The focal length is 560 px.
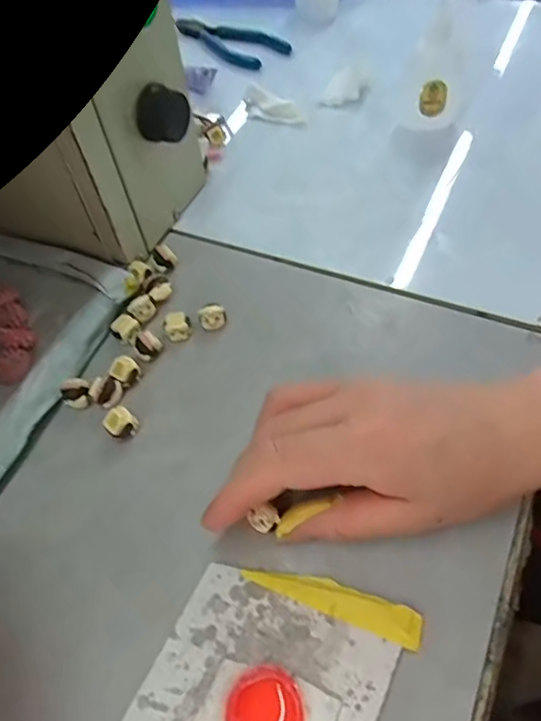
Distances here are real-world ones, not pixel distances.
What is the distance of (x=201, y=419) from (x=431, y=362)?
0.431ft

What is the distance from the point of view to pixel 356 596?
0.785ft

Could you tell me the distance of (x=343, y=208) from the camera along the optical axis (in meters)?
0.392

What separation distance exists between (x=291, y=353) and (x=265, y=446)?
100 mm

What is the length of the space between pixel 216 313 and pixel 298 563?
149mm

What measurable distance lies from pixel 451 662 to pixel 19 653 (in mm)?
178

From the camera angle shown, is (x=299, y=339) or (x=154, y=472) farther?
(x=299, y=339)

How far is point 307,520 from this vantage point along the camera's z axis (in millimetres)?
246

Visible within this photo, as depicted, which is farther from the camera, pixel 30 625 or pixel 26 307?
pixel 26 307

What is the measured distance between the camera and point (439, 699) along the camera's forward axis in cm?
21.8

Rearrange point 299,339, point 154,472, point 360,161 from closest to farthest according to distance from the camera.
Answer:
1. point 154,472
2. point 299,339
3. point 360,161

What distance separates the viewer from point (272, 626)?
0.778 ft

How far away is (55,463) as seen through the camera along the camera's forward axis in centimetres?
28.7

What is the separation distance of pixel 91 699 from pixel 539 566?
0.352 m

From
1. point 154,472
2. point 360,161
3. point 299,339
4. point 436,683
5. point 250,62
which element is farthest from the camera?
point 250,62

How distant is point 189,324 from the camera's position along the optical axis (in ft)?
1.091

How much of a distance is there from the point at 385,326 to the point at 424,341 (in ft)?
0.077

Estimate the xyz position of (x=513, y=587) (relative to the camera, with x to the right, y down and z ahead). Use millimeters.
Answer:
(108, 101, 247)

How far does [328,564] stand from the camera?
247mm

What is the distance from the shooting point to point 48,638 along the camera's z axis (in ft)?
0.781

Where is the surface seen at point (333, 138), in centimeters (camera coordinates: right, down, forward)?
(4.9, -17.1, 42.9)

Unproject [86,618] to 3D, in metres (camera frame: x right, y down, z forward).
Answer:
(-0.081, 0.114, 0.245)
